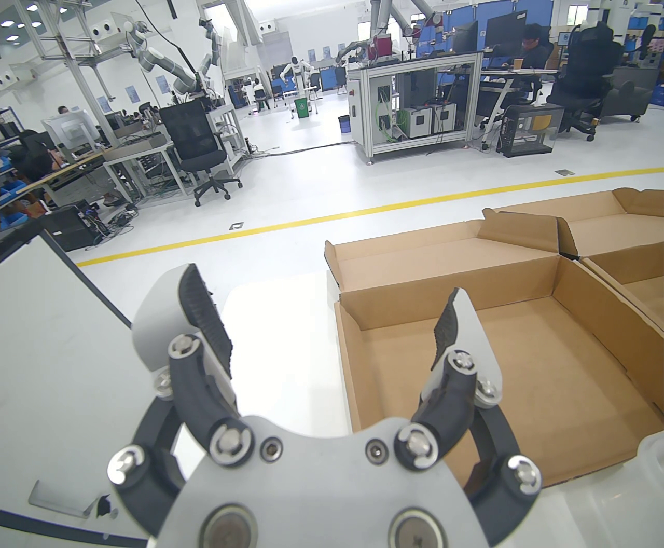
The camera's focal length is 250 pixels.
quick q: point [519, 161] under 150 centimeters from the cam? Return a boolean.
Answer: False
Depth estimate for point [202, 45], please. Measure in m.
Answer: Roughly 3.86 meters
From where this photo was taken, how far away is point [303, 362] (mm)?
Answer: Roughly 357 millimeters
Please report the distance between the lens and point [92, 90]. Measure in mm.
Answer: Roughly 3311 millimeters
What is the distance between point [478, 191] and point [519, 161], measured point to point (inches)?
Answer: Roughly 32 inches
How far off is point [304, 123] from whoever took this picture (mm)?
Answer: Roughly 5270 millimeters
